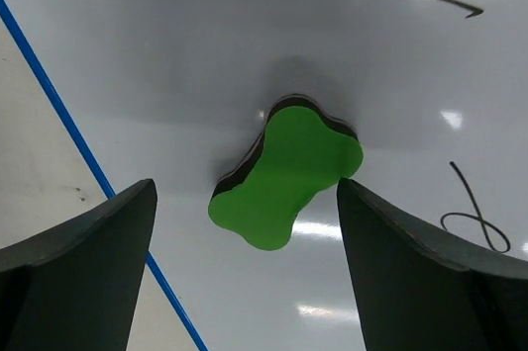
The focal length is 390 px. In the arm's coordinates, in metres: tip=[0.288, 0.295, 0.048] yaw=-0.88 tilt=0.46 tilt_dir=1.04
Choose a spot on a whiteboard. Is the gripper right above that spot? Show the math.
Whiteboard: pixel (178, 22)
Spot straight below the gripper: (252, 170)
Offset right in the picture ≈ -0.033 m
Offset up in the picture ≈ 0.059 m
Picture right, in the arm's axes = (cos(yaw), sin(yaw)) = (cos(-0.88), sin(-0.88)) = (0.637, -0.771)
Picture up, in the arm's axes = (-sin(yaw), cos(yaw)) = (0.771, 0.637)
Move = offset right * picture right + offset up * picture up = -0.033 * (0.637, -0.771) + 0.059 * (0.771, 0.637) = (0.024, 0.063) m
Target = tip + move = (0.288, 0.295) + (0.024, 0.063) = (0.312, 0.358) m
Distance to move = sqrt(0.024^2 + 0.063^2) = 0.067 m
Lined up (within 0.02 m)? 0.067 >= 0.02, so no
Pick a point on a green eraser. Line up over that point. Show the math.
Green eraser: pixel (285, 175)
Spot straight below the gripper: (252, 170)
Offset right in the picture ≈ 0.014 m
Offset up in the picture ≈ 0.000 m
Picture right, in the arm's axes = (cos(yaw), sin(yaw)) = (cos(-0.88), sin(-0.88)) = (0.637, -0.771)
Picture up, in the arm's axes = (-sin(yaw), cos(yaw)) = (0.771, 0.637)
Move = offset right * picture right + offset up * picture up = 0.014 * (0.637, -0.771) + 0.000 * (0.771, 0.637) = (0.009, -0.011) m
Target = tip + move = (0.288, 0.295) + (0.009, -0.011) = (0.297, 0.284) m
Distance to move = sqrt(0.009^2 + (-0.011)^2) = 0.014 m
Already lined up (within 0.02 m)? 0.014 < 0.02, so yes
